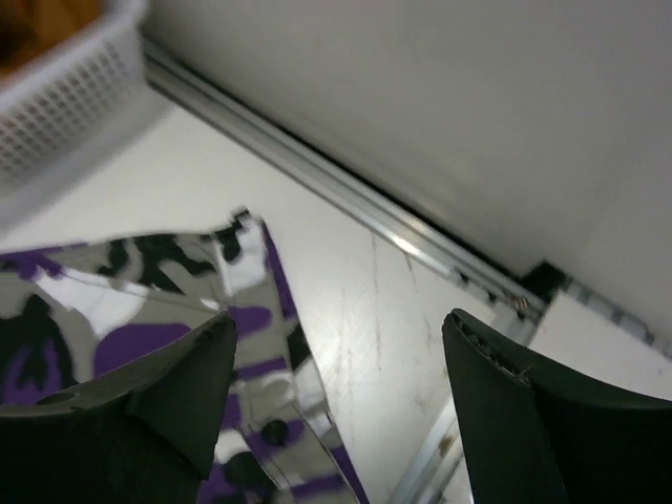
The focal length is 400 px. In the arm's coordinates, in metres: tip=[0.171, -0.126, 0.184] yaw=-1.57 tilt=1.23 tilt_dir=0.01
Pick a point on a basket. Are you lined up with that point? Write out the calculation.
Basket: pixel (63, 116)
Where the gripper would land if it went straight down: (341, 376)
Error right in the image ~ -0.252 m
Error up in the image ~ 0.224 m
Image right, in the arm's axes = (cos(yaw), sin(yaw)) = (cos(-1.57), sin(-1.57)) = (0.001, -1.000)
Image up, in the arm's axes = (-sin(yaw), cos(yaw)) = (1.000, 0.001)
Move = error right * image right + error up * image up = -0.252 * (0.001, -1.000) + 0.224 * (1.000, 0.001) = (0.224, 0.252) m
Goal = tip + move = (0.171, -0.126) + (0.224, 0.252) = (0.395, 0.126) m
Distance to move = sqrt(0.224**2 + 0.252**2) = 0.337 m
Lined up (within 0.02 m)? 0.337 >= 0.02, so no
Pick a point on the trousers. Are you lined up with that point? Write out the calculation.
Trousers: pixel (158, 305)
Where the gripper would land if it went straight down: (341, 376)
Error right in the image ~ -0.161 m
Error up in the image ~ 0.062 m
Image right, in the arm's axes = (cos(yaw), sin(yaw)) = (cos(-1.57), sin(-1.57)) = (0.001, -1.000)
Image up, in the arm's axes = (-sin(yaw), cos(yaw)) = (1.000, 0.001)
Move = error right * image right + error up * image up = -0.161 * (0.001, -1.000) + 0.062 * (1.000, 0.001) = (0.062, 0.161) m
Goal = tip + move = (0.171, -0.126) + (0.062, 0.161) = (0.233, 0.035) m
Distance to move = sqrt(0.062**2 + 0.161**2) = 0.173 m
Lined up (within 0.02 m)? 0.173 >= 0.02, so no
